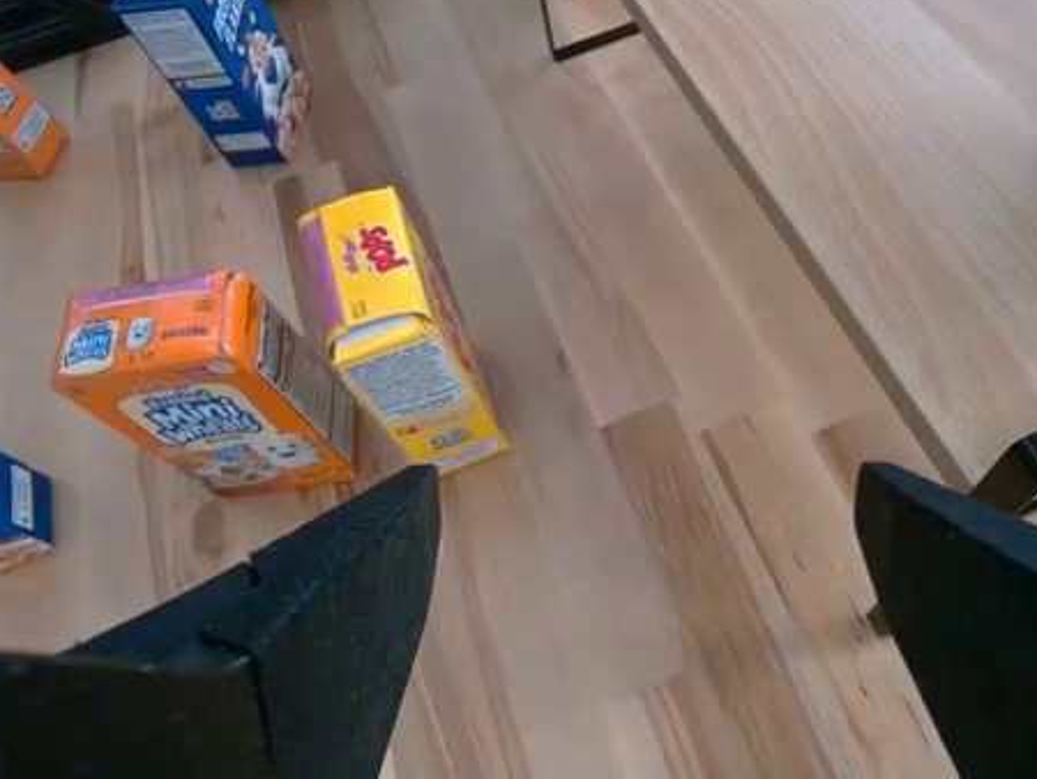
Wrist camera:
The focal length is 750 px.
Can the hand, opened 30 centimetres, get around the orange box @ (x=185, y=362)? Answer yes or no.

Yes.

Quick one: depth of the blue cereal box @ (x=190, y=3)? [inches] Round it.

Approx. 16 inches.

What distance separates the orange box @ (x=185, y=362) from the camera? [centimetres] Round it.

Approx. 27 centimetres.

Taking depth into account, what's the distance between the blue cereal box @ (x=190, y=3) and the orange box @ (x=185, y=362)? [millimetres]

Approx. 235 millimetres.

